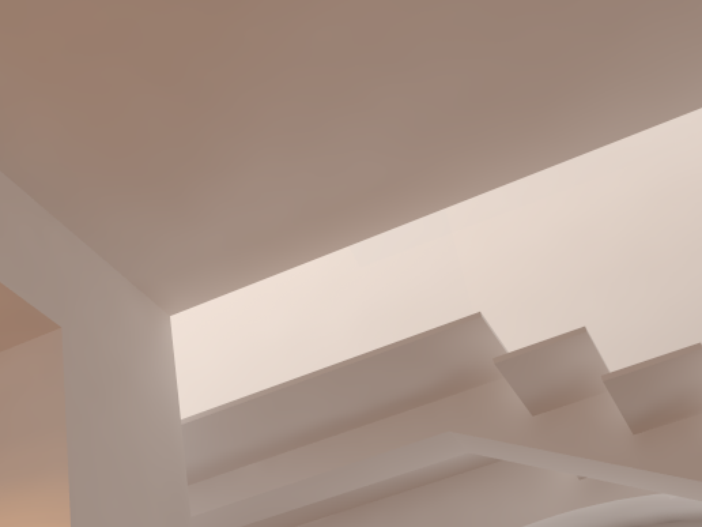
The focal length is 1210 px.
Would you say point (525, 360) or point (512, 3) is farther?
point (525, 360)

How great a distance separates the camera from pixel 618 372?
362cm

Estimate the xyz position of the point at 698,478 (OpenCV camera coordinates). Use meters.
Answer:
(1.09, 0.68, 3.84)

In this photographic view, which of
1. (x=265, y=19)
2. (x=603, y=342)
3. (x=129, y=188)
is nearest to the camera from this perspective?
(x=265, y=19)

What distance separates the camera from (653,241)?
5.05 metres

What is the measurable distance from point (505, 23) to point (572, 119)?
0.51 m

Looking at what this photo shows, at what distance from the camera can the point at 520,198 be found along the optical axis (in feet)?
17.7

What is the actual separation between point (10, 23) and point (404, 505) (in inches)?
106

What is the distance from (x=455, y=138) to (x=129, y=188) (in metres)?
1.01

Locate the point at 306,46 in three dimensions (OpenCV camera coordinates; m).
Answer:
(-0.12, -0.59, 3.30)

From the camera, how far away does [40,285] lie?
3.46 meters

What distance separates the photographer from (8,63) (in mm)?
3151

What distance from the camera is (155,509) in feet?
11.9

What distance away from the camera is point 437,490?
16.1ft

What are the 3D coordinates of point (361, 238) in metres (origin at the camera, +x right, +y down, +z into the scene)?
(0.03, -0.08, 4.09)

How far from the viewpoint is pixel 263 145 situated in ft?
11.8

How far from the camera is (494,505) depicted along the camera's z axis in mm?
4771

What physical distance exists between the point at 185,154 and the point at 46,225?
487 mm

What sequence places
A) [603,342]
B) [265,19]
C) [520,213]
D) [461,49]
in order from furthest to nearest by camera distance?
[520,213]
[603,342]
[461,49]
[265,19]

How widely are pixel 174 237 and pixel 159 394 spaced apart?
0.52 metres

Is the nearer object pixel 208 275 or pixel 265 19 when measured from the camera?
pixel 265 19

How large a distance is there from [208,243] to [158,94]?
0.73 meters

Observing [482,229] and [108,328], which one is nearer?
[108,328]
